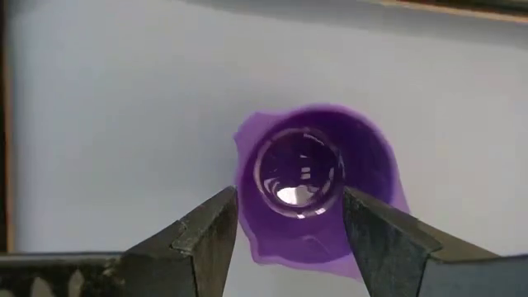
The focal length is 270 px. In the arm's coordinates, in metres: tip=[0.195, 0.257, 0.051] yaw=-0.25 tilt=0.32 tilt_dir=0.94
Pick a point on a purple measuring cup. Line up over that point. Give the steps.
Purple measuring cup: at (318, 176)
Going straight down, the gripper lands at: (274, 180)
Error right in the picture ≈ 0.025 m
Error up in the picture ≈ 0.001 m
Picture right, in the arm's axes = (cos(yaw), sin(yaw)) = (cos(-0.25), sin(-0.25)) = (0.969, -0.247)
Picture up, in the arm's axes = (-sin(yaw), cos(yaw)) = (0.247, 0.969)
Move = error right * picture right + error up * picture up = 0.025 * (0.969, -0.247) + 0.001 * (0.247, 0.969) = (0.024, -0.005) m
Target = tip + move = (0.195, 0.257) + (0.024, -0.005) = (0.219, 0.252) m
Distance to move = sqrt(0.024^2 + (-0.005)^2) = 0.025 m
Already lined up (within 0.02 m)? 0.025 >= 0.02, so no
